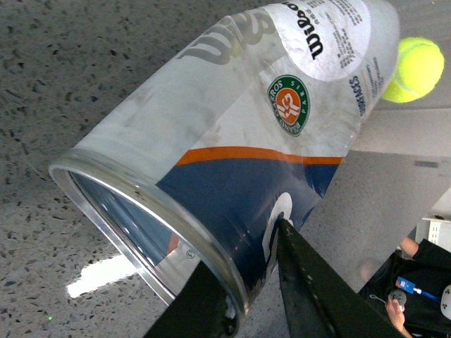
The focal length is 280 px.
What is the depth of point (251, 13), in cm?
11.8
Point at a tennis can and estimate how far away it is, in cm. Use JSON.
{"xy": [254, 141], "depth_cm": 9.4}
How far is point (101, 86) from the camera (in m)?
0.119
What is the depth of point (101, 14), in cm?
11.6
